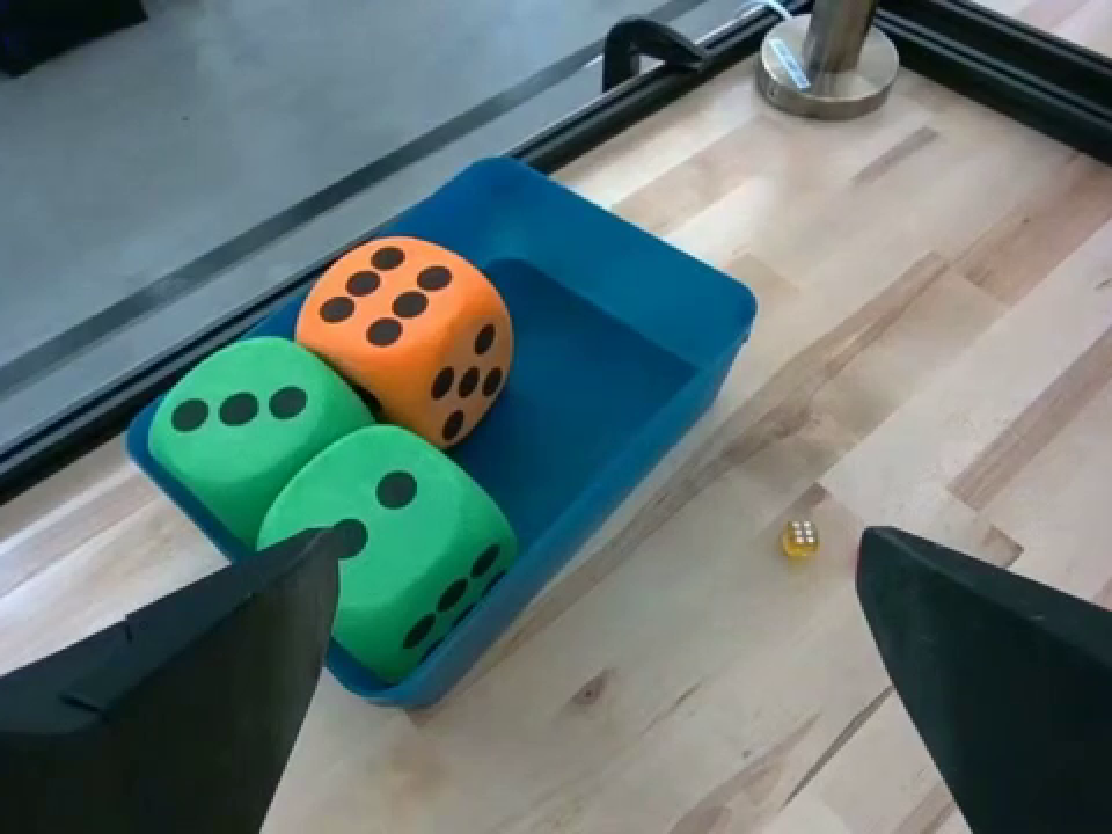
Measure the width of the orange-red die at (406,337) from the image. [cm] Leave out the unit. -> 10.3
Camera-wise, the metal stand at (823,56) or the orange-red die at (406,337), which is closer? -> orange-red die
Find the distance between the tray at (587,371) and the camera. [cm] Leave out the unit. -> 42.3
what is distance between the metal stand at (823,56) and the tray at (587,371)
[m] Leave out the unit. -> 0.305
